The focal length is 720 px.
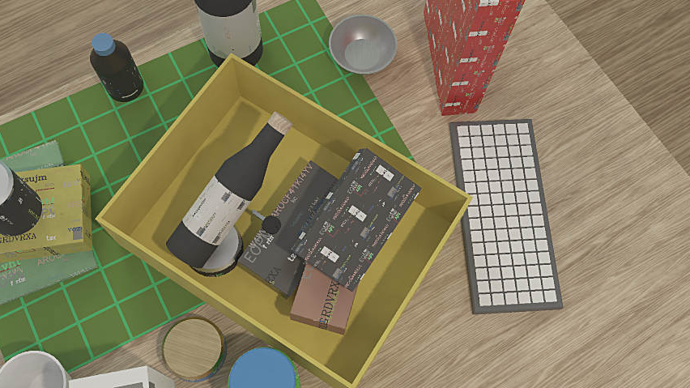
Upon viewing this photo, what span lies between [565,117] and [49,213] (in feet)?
2.60

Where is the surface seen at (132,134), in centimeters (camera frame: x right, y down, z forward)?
(-32.8, -9.3, 112.3)

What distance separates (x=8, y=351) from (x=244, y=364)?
358 mm

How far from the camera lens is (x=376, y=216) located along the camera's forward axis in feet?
3.09

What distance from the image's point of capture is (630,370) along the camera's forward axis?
102.0 cm

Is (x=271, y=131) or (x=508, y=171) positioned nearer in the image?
(x=271, y=131)

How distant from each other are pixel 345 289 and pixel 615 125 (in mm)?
524

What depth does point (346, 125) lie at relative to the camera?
1.01m

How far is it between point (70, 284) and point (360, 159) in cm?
45.9

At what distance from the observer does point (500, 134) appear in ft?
3.69

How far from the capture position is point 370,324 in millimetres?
1028

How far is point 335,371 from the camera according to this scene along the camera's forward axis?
1004 mm

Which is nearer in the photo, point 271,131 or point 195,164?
point 271,131

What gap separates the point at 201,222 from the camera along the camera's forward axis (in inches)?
37.58

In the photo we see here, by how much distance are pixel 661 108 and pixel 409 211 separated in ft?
3.92

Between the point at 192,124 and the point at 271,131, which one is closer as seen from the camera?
the point at 271,131

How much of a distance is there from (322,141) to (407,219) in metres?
0.18

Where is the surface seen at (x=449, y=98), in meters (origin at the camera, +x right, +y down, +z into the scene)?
(0.159, -0.145, 1.095)

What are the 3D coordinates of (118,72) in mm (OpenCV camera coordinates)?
(-331, -178, 1063)

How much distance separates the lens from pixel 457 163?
1108 mm

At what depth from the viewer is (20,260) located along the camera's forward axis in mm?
1040
